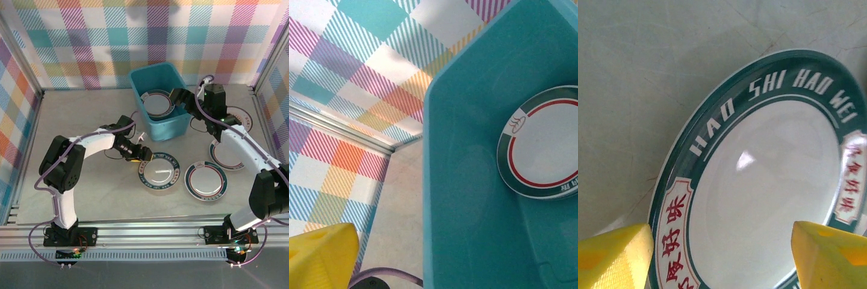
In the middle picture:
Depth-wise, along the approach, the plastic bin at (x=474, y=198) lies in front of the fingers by 0.183 meters.
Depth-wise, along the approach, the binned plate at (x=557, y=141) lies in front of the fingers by 0.253 meters.
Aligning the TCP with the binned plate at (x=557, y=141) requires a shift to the right.
